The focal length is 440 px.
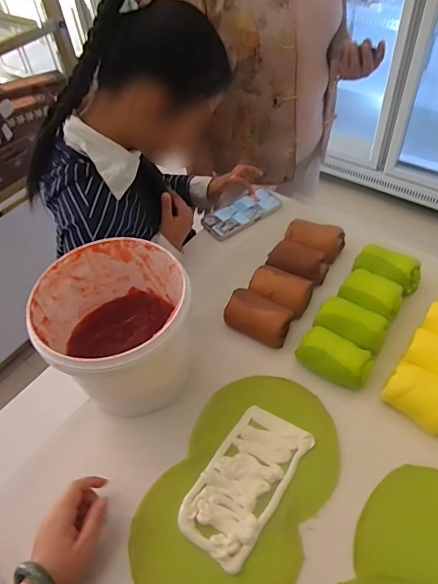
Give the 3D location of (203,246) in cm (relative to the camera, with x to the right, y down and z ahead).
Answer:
(-3.2, -9.3, 88.8)

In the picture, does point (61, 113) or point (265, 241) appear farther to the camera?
point (265, 241)

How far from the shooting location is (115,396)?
675mm

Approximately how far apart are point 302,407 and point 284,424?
3.7 cm

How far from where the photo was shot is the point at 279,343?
2.351ft

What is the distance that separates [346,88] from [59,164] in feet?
5.767

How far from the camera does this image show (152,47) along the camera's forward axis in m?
0.597

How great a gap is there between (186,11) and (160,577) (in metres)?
0.737

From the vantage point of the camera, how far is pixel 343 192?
2.463 meters

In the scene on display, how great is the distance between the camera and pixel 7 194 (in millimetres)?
1499

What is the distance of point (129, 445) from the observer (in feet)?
2.171

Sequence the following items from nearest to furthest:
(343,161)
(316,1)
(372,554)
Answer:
1. (372,554)
2. (316,1)
3. (343,161)

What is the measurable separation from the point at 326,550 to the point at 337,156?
212.5cm

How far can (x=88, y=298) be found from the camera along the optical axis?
68.6 cm

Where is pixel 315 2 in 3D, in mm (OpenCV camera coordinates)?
(214, -641, 972)

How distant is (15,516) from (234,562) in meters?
0.296

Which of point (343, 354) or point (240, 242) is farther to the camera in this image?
point (240, 242)

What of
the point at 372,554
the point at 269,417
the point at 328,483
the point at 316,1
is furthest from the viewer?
the point at 316,1

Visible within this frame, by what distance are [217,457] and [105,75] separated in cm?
57.4

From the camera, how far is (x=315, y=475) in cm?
58.3

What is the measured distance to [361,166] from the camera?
7.559 ft

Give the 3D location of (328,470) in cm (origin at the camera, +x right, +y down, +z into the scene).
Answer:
(14.6, 23.8, 58.5)

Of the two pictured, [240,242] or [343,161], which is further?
[343,161]
